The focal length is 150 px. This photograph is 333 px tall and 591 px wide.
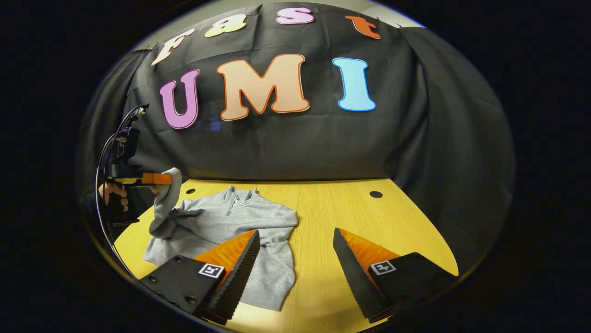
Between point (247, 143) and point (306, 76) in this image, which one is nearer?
point (306, 76)

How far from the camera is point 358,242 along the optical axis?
0.356 ft

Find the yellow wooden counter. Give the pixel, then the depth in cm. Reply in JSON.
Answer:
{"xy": [351, 218], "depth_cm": 42.2}

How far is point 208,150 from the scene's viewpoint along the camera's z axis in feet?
2.043

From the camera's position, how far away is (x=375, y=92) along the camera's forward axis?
0.500 m

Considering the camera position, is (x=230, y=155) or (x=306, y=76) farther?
(x=230, y=155)

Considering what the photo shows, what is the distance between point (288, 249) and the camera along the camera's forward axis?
1.011 ft

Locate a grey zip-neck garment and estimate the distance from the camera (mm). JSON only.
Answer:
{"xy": [240, 226], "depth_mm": 356}

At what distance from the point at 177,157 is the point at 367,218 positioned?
37.01 inches

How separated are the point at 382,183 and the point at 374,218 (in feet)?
0.918

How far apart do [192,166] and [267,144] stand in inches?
17.92

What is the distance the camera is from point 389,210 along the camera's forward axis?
0.420 meters

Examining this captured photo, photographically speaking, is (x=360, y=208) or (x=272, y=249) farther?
(x=360, y=208)

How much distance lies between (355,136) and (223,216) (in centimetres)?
62.0

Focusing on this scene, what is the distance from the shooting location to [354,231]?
36.5cm

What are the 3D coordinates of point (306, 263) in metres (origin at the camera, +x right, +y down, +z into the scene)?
(0.023, 0.243, 0.276)

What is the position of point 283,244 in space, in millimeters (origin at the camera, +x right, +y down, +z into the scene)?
(-31, 204, 319)

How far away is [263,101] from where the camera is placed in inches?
20.63

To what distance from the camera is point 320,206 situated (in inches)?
19.51
